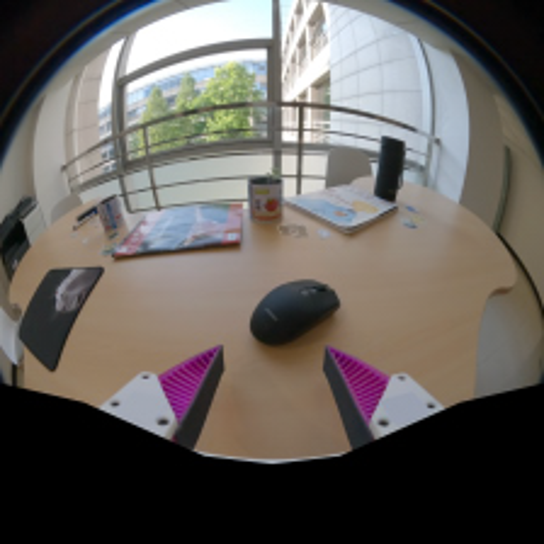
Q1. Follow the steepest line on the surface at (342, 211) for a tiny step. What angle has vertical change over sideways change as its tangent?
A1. 0 deg.

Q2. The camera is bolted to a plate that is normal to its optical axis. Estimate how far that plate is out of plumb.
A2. 40 deg.

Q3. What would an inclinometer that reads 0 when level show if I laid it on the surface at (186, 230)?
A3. 1 deg.

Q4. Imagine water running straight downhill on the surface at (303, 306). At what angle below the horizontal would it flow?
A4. 25 deg.

